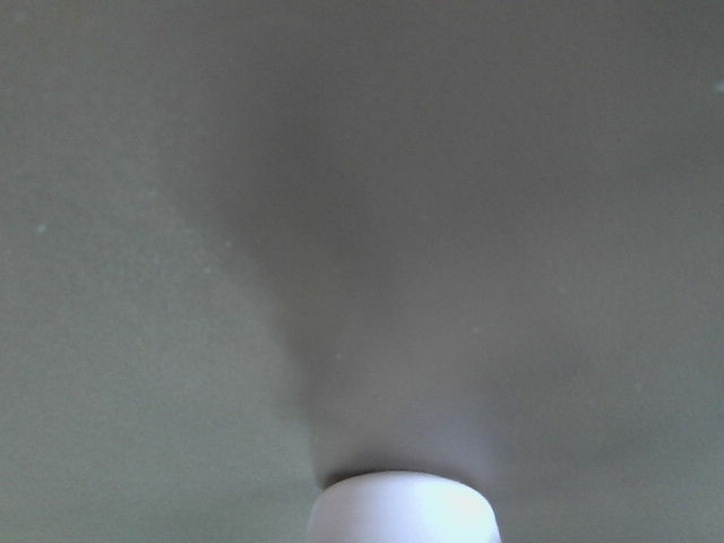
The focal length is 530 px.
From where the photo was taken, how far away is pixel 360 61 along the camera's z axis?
65mm

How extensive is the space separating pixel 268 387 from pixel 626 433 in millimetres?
89

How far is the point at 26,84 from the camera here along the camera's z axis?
69mm

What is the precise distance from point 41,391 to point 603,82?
0.14m

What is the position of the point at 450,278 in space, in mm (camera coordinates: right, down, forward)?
(15, 1, 92)

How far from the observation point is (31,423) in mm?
144

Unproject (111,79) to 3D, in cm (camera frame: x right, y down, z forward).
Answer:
(-3.3, -2.5, 6.8)

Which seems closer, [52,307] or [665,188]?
[665,188]

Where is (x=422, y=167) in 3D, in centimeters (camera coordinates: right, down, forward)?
(0.9, -1.5, 7.5)

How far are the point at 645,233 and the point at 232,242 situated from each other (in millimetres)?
67

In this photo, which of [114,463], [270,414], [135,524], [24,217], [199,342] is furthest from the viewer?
[135,524]

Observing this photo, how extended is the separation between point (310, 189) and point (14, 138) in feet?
0.14

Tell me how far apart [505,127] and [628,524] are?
0.540 ft

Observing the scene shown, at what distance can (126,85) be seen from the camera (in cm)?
6.8

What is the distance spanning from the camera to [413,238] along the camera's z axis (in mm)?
85

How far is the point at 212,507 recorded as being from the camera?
0.613 ft

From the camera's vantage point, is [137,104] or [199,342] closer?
[137,104]

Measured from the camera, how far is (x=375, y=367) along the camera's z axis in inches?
4.50

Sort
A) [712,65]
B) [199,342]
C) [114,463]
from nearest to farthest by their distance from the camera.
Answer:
[712,65], [199,342], [114,463]

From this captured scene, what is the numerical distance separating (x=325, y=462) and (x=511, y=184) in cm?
10.7

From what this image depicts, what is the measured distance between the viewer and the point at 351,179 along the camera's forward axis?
0.254 feet

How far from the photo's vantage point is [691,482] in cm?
15.0

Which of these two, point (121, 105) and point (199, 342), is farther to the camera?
point (199, 342)
